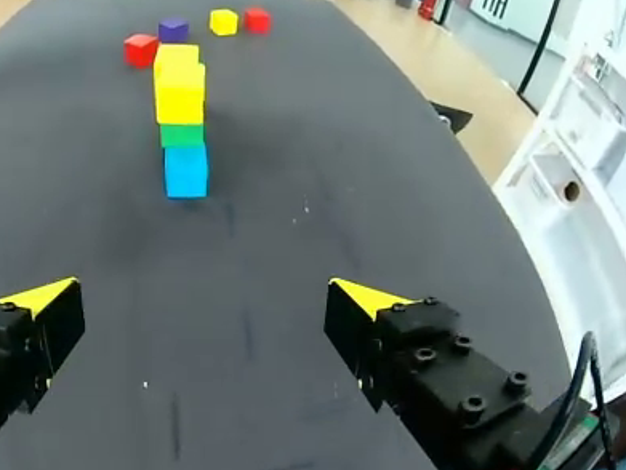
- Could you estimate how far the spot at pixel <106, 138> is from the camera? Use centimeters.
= 24.5
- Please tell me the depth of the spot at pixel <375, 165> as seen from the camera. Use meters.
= 0.316
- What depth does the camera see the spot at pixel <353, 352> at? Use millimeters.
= 98
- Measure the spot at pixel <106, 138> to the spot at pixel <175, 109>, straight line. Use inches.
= 4.3
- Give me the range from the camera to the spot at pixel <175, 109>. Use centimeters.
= 18.7
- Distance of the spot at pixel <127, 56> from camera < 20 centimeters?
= no
